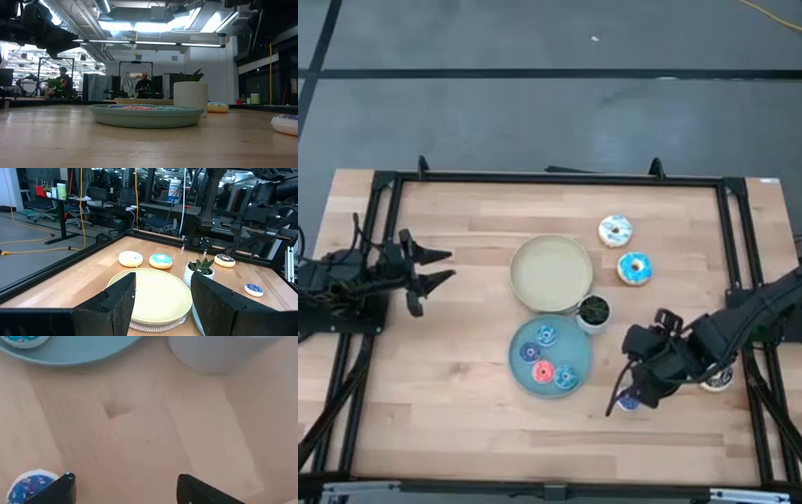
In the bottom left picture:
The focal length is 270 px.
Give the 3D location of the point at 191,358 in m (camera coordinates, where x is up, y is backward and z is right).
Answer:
(0.045, -0.215, 0.030)

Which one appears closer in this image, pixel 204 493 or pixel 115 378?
pixel 204 493

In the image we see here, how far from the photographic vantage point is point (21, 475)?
0.195 m

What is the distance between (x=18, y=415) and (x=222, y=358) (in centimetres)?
15.8

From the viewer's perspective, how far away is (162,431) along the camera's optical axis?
22.1cm

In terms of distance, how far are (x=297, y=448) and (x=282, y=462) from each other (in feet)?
0.053

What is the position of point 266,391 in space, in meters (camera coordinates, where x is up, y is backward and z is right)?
(0.022, -0.238, 0.093)

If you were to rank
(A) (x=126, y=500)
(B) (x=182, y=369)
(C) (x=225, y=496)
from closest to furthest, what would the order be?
(C) (x=225, y=496) → (A) (x=126, y=500) → (B) (x=182, y=369)

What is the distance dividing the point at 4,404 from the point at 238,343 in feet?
0.570

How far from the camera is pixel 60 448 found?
20.7 cm

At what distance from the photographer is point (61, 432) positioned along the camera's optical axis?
209 millimetres

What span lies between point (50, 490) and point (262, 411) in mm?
198

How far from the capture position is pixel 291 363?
0.244m

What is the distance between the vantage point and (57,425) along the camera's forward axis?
0.686ft

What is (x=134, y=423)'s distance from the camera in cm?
21.9

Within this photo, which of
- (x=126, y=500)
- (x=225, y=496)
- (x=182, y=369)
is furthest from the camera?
(x=182, y=369)

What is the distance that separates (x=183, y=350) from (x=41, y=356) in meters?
0.109

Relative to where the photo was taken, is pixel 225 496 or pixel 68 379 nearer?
pixel 225 496

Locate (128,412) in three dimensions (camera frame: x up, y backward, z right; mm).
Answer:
(6, -219, -17)

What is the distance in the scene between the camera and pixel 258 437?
233mm

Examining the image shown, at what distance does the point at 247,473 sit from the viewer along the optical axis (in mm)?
228

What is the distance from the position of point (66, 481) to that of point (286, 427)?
20.1 cm

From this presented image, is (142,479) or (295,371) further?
(295,371)
